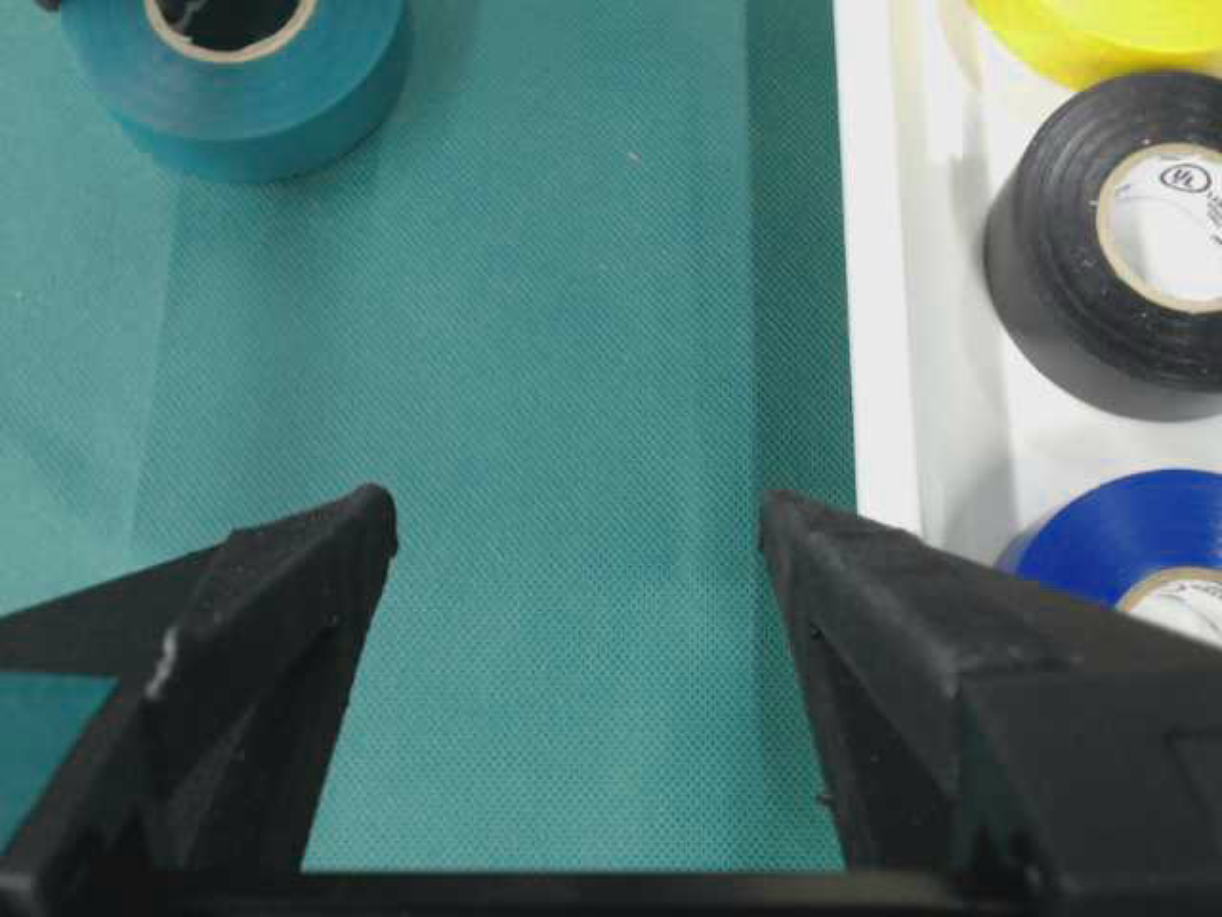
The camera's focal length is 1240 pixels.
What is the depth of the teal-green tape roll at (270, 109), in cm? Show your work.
Physical size ≈ 6.2 cm
Edges: (96, 90), (400, 90)
Apparent size = 400 − 96 = 304 px
Depth = focal length × physical size / apparent size = 1240 × 6.2 / 304 = 25.3 cm
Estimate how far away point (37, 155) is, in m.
0.27
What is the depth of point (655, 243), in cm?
26.6
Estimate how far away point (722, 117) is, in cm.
27.4
